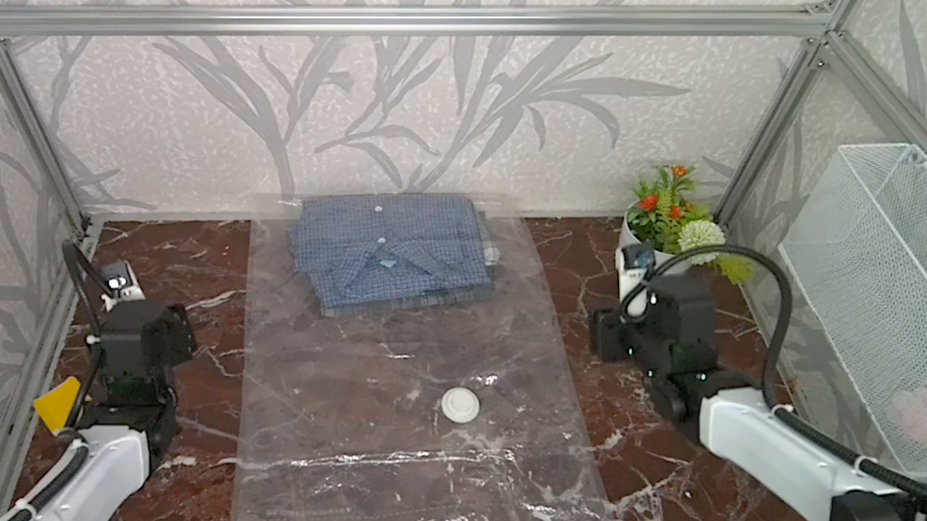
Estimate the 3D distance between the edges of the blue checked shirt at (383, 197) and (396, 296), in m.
0.20
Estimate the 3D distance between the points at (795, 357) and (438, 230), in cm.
60.7
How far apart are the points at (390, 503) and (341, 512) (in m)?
0.07
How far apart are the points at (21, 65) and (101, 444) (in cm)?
69.8
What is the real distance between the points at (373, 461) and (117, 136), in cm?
67.8
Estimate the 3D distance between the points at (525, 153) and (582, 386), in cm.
41.3
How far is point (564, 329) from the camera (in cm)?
107.2
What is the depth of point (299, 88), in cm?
107.0
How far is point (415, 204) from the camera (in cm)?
119.4
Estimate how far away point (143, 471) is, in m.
0.62
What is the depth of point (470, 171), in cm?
120.1
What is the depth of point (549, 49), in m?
1.02
